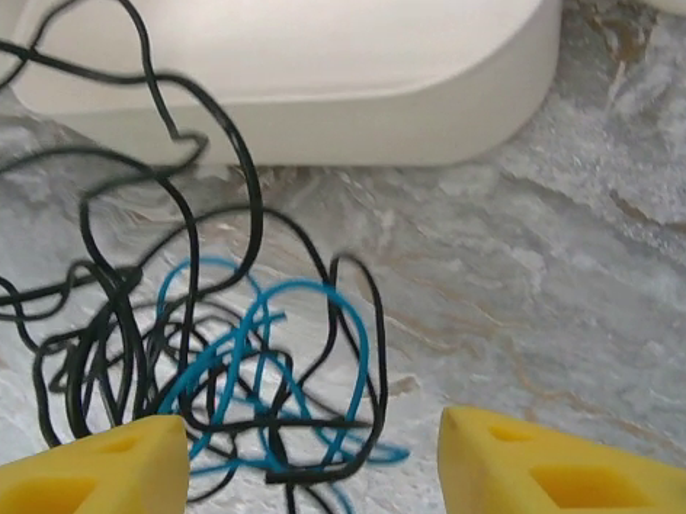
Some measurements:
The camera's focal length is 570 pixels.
Which of these is closer to the viewer: the point at (510, 31) or the point at (659, 339)?
the point at (510, 31)
Determine the distance from the point at (534, 320) to the point at (641, 80). Roughly is fine.
105 millimetres
the point at (457, 513) vs the point at (641, 80), which is further away
the point at (641, 80)
Find the depth of the point at (534, 320). Roughly is fine.
215 millimetres
the point at (217, 308) or the point at (516, 333) nearer to camera
the point at (516, 333)
